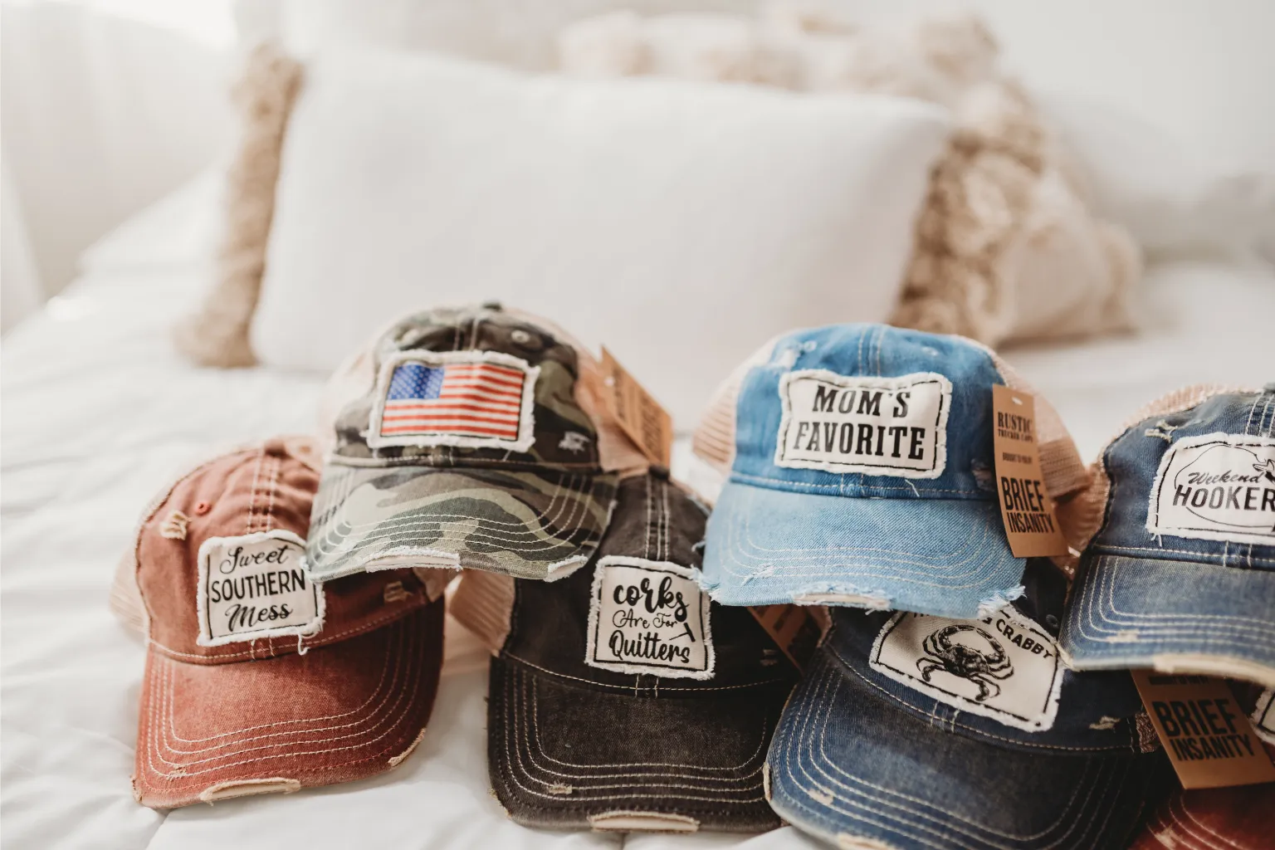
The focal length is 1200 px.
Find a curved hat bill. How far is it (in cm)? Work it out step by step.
Position in the image: (860, 552)
Edge pixels: (706, 544), (1025, 562)
Size in the image = √((1025 − 706)² + (562 − 544)²) = 320 px
Physical size ≈ 16.5 cm
Depth = focal length × physical size / size in the image = 1200 × 16.5 / 320 = 61.9 cm
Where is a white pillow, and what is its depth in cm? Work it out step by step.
Position in the image: (589, 209)
Edge pixels: (278, 209), (915, 209)
Size in the image = 915 − 278 = 637 px
Physical size ≈ 50.0 cm
Depth = focal length × physical size / size in the image = 1200 × 50.0 / 637 = 94.2 cm
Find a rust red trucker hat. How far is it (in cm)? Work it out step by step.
Position in the image: (271, 642)
Edge pixels: (214, 459), (311, 785)
Size in the image = √((311 − 214)² + (785 − 459)²) = 340 px
Physical size ≈ 19.0 cm
Depth = focal length × physical size / size in the image = 1200 × 19.0 / 340 = 67.1 cm
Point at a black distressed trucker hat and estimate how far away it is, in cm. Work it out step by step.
Position in the image: (632, 683)
Edge pixels: (621, 482), (667, 831)
Size in the image = √((667 − 621)² + (831 − 482)²) = 352 px
Physical size ≈ 19.3 cm
Depth = focal length × physical size / size in the image = 1200 × 19.3 / 352 = 65.8 cm
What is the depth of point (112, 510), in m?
0.822
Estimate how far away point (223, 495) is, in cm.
70.1
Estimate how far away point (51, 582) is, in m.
0.751
